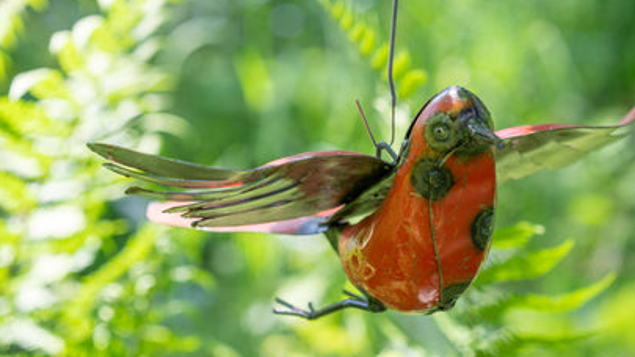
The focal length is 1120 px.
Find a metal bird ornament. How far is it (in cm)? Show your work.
Location: (377, 199)
Endpoints: (151, 218), (621, 133)
Size in the image = √((621 - 151)² + (218 - 133)²) = 478 px
True size ≈ 22.9 cm
Distance from the camera = focal length × true size / size in the image = 1120 × 22.9 / 478 = 53.7 cm
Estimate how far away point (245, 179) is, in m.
0.498
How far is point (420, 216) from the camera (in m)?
0.532
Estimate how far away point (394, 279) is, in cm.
54.2
